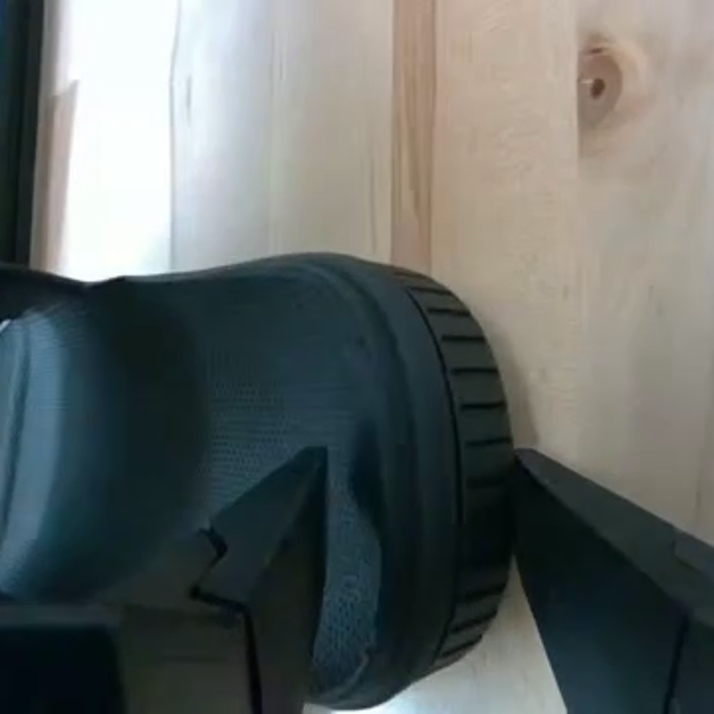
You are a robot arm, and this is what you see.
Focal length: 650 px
In a horizontally flipped copy of this photo, which side would the matte black slide seen at (149, 387) be on compared with the textured strap seen at (4, 290), right or left?
a: left
b: right
a

Is the pixel column number of the textured strap seen at (4, 290) higher than that of the image's centre column?
a: no
b: yes
a

